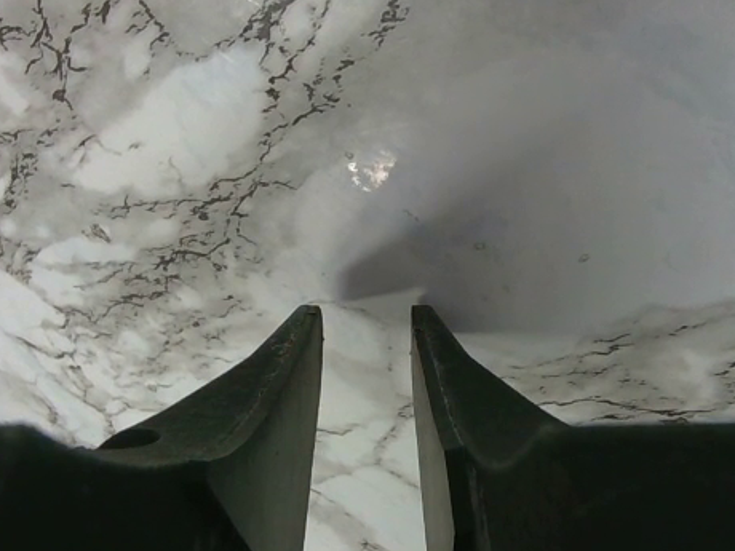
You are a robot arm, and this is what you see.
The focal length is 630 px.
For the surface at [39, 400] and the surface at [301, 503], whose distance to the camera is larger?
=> the surface at [39, 400]
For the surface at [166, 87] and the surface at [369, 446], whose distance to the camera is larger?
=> the surface at [369, 446]
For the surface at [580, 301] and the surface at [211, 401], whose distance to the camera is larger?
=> the surface at [580, 301]
